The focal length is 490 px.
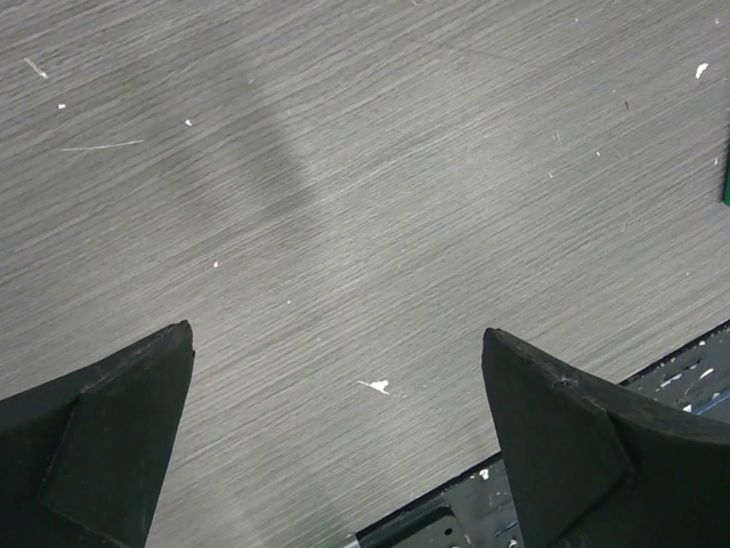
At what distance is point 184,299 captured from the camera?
0.857 ft

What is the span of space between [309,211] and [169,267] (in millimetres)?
80

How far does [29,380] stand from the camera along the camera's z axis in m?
0.249

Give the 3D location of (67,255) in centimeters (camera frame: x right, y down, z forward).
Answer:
(-14.8, -0.9, 23.8)

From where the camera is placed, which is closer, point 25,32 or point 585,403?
point 585,403

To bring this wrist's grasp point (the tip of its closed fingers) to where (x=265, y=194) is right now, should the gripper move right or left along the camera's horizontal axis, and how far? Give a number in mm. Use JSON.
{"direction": "left", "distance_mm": 44}

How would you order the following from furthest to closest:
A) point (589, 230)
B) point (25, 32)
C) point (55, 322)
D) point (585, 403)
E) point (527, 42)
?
point (589, 230) → point (527, 42) → point (55, 322) → point (25, 32) → point (585, 403)

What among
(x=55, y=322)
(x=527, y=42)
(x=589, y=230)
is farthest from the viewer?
(x=589, y=230)

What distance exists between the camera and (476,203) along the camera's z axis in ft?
0.967

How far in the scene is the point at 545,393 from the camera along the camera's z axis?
103 millimetres

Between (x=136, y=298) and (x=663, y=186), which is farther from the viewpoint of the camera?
(x=663, y=186)

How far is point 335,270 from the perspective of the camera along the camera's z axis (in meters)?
0.282

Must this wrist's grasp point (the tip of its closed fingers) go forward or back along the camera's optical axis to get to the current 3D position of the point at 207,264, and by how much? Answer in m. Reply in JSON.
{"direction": "forward", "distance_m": 0.110}

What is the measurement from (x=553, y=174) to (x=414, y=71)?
109 mm

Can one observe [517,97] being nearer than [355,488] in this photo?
Yes

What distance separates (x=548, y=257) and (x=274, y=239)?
0.176 metres

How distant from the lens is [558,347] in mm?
346

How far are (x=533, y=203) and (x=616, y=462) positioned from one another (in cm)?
24.8

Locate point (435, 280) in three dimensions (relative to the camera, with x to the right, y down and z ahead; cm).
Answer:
(4.2, 0.4, 30.2)

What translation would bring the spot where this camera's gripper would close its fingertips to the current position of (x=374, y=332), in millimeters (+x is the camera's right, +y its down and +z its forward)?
(15, 17, 152)

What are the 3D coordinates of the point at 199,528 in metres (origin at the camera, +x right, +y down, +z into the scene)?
(-0.106, 0.162, 0.306)

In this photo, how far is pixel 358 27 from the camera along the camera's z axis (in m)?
0.247

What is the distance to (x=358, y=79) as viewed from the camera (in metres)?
0.254

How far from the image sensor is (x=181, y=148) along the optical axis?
0.239 metres

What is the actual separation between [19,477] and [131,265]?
0.197 meters

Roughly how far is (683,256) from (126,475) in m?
0.378

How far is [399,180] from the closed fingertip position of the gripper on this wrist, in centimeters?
14.9
